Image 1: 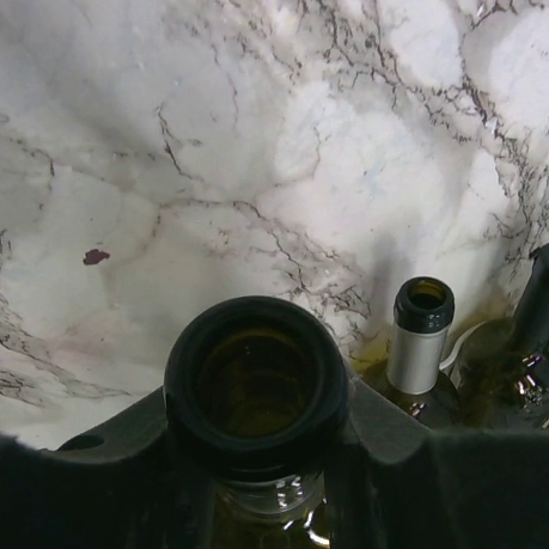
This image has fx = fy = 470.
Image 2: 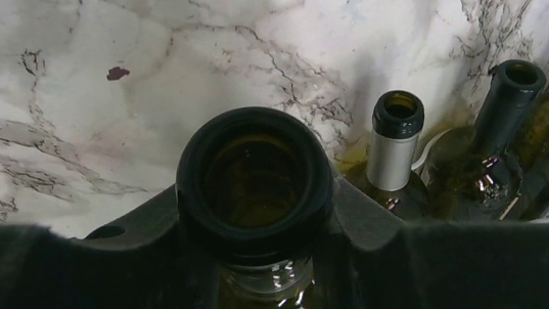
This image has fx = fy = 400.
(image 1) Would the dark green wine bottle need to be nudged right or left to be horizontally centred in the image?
left
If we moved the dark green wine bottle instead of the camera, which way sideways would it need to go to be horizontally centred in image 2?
left
